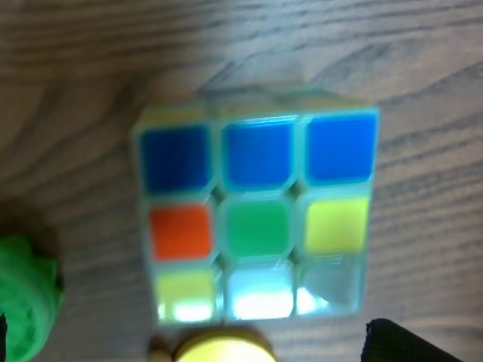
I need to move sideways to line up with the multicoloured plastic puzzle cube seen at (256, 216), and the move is 1.7 cm right.
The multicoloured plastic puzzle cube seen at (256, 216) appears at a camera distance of 9.4 cm.
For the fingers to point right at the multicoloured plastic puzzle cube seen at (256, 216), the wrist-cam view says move up.
